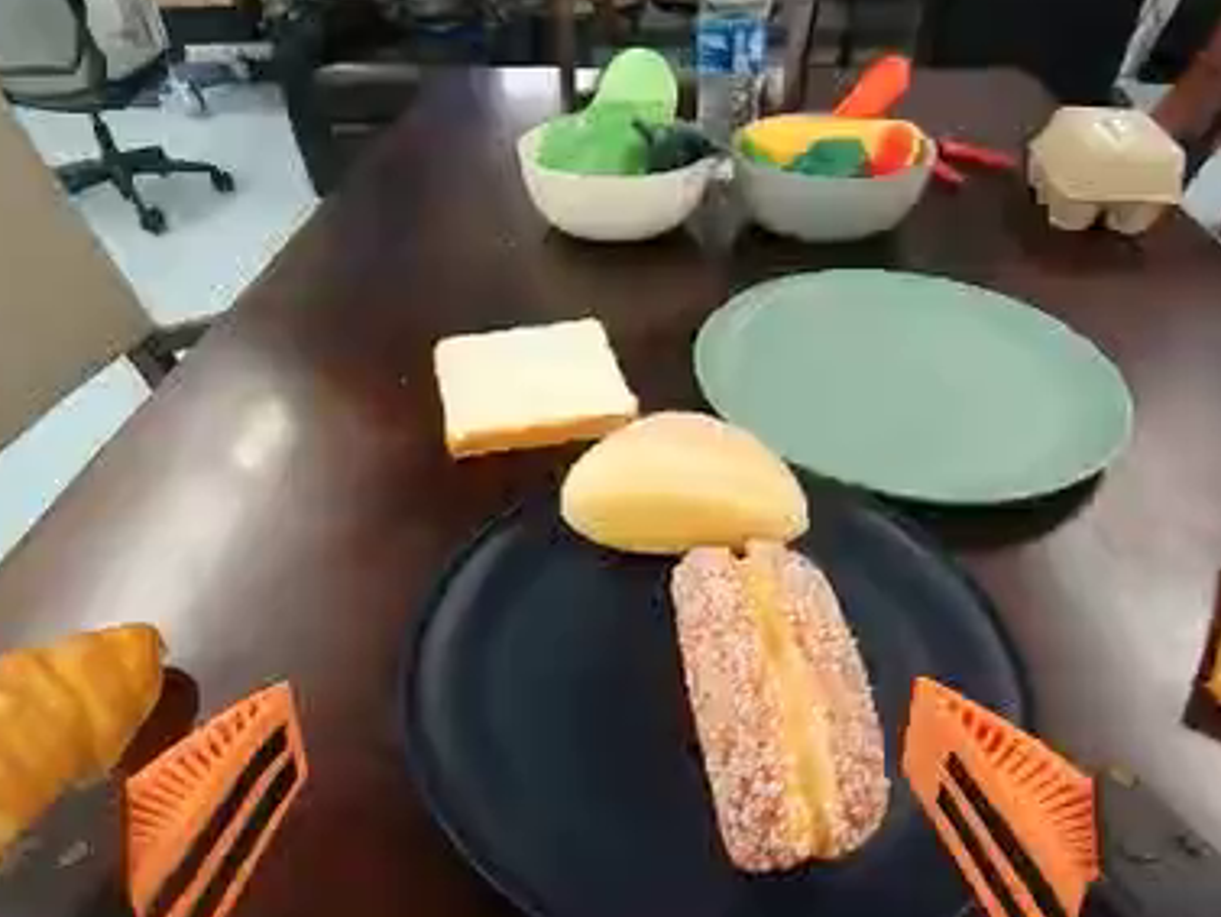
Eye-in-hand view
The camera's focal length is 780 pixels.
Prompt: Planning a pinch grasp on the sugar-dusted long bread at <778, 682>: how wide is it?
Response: around 6.1cm

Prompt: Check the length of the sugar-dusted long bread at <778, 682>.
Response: around 11.6cm

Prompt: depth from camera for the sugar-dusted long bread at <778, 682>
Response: around 26.4cm

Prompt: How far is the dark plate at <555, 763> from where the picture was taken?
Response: around 29.9cm

